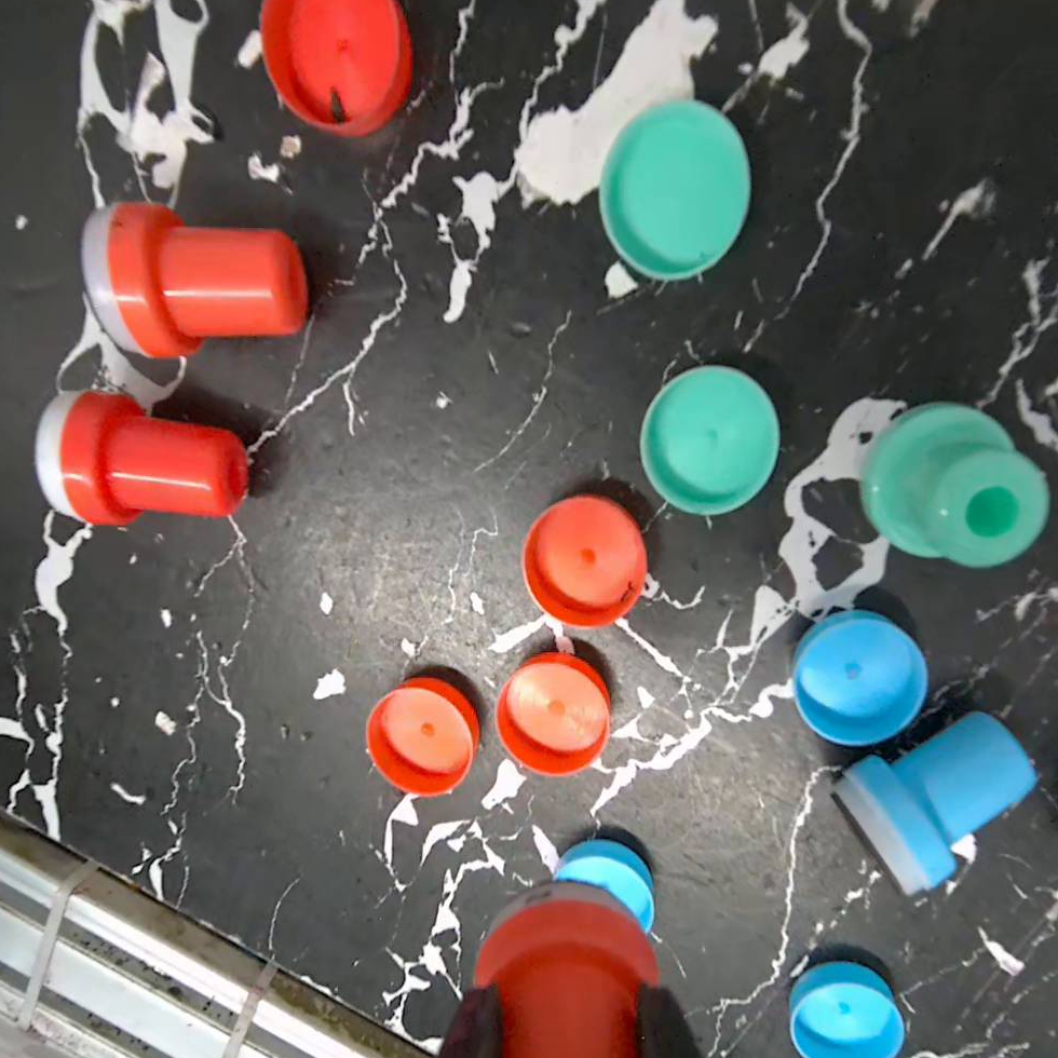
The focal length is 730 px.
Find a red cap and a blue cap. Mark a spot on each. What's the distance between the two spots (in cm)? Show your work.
Red cap: at (333, 21), depth ~ 13.3 cm
Blue cap: at (843, 1005), depth ~ 18.0 cm
Gap in the image plane ~ 22.2 cm
Depth gap = 18.0 - 13.3 = 4.7 cm
Total distance = sqrt(gap in the image plane**2 + depth gap**2) = sqrt(22.2**2 + 4.7**2) = 22.7 cm
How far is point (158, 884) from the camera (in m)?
0.207
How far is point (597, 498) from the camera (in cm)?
14.9
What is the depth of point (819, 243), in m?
0.135
